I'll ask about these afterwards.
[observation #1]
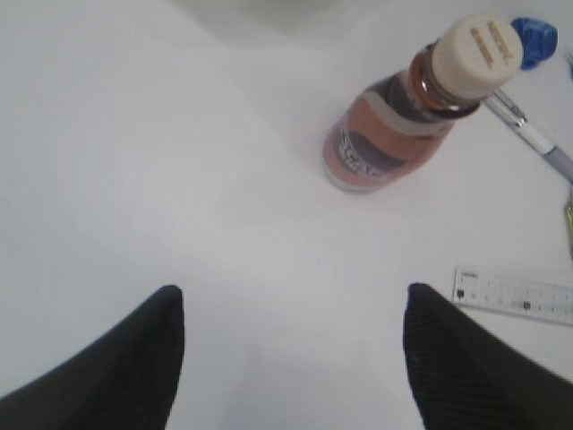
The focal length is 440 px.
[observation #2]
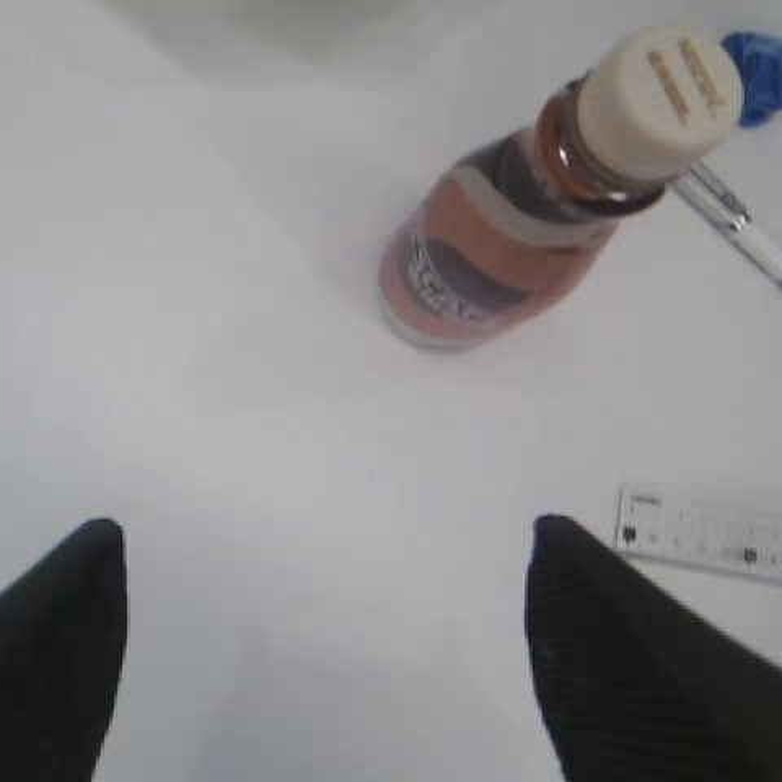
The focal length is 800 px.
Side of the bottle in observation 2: right.
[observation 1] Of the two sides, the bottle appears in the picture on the right.
